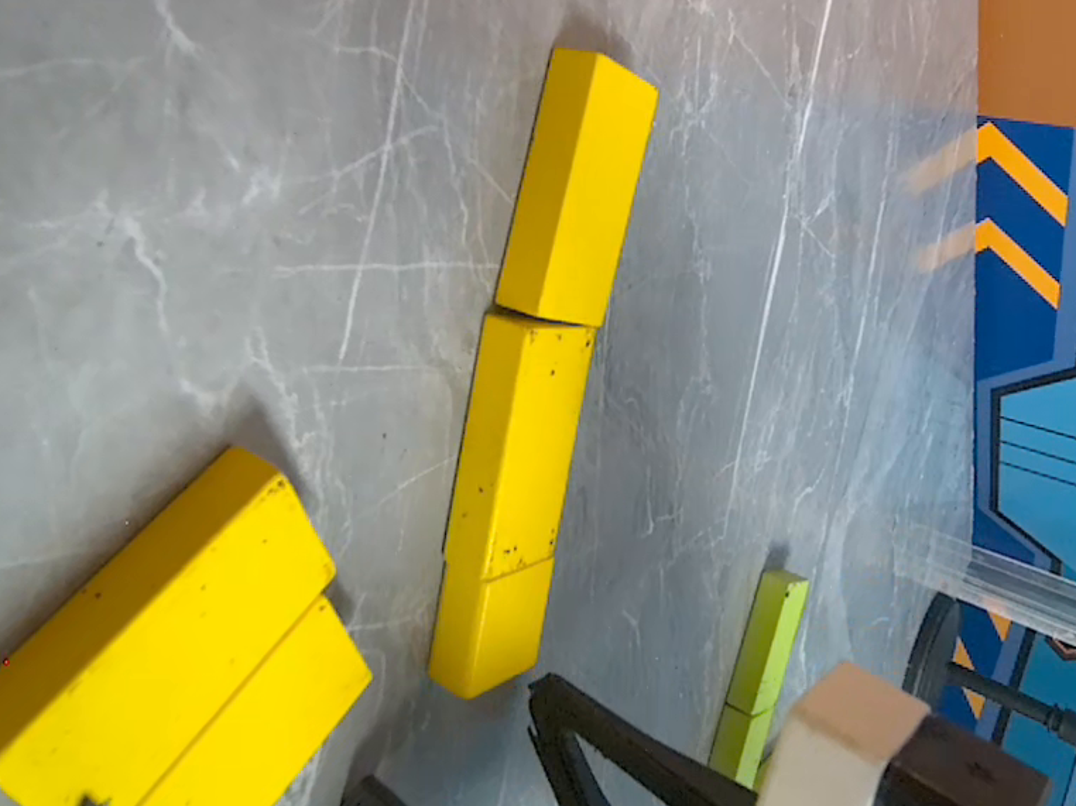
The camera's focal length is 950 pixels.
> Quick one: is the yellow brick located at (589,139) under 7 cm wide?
Yep.
